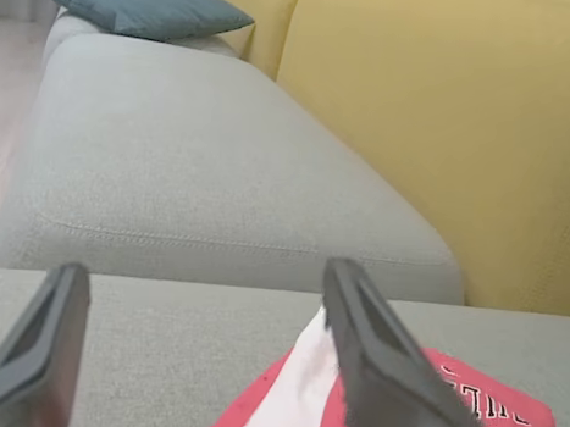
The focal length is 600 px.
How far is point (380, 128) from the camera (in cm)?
107.7
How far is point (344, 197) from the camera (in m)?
0.784
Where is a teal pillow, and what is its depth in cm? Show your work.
Position in the image: (139, 4)
Edge pixels: (57, 3), (241, 11)
Span in pixels = √((241 − 57)² + (11 − 3)²) = 184 px
Actual span ≈ 55.1 cm
Distance = focal length × actual span / span in pixels = 600 × 55.1 / 184 = 179.7 cm
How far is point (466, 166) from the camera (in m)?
0.825
